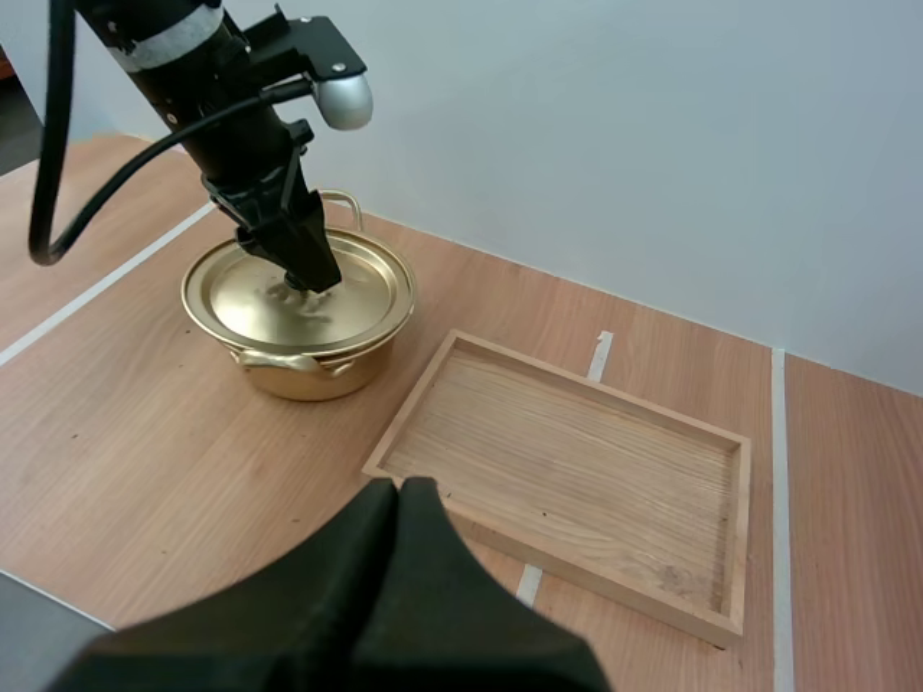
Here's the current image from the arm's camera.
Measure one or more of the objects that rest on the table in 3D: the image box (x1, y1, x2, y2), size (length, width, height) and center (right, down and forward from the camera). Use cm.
wooden tray: [363, 332, 750, 647]; [25.8, 16.1, 2.4]; [7.8, 9.0, 41.6] cm

